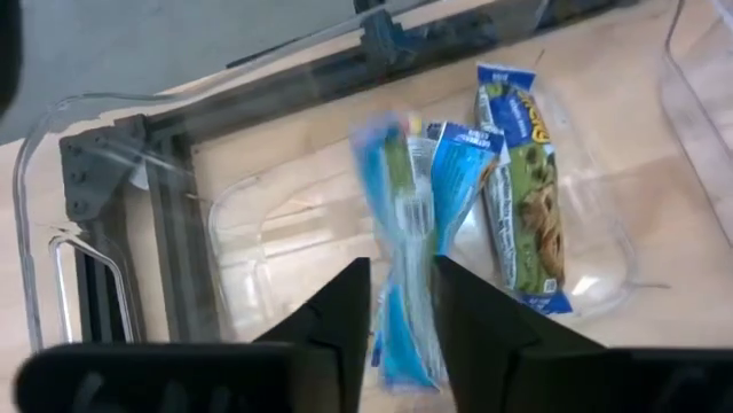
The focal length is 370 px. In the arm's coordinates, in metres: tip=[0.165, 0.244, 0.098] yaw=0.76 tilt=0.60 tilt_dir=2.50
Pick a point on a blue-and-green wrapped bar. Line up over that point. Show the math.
Blue-and-green wrapped bar: at (525, 201)
Spot straight below the gripper: (409, 287)
Error right in the picture ≈ 0.059 m
Error up in the picture ≈ 0.040 m
Picture right, in the arm's axes = (cos(yaw), sin(yaw)) = (cos(0.76), sin(0.76)) = (0.725, 0.689)
Picture up, in the arm's axes = (-sin(yaw), cos(yaw)) = (-0.689, 0.725)
Move = error right × picture right + error up × picture up = 0.059 × (0.725, 0.689) + 0.040 × (-0.689, 0.725) = (0.015, 0.070) m
Target = tip + move = (0.165, 0.244) + (0.015, 0.070) = (0.180, 0.314) m
Length of the move = √(0.015² + 0.070²) = 0.072 m
Lined up before moving (within 0.02 m)? 0.072 ≥ 0.02, so no
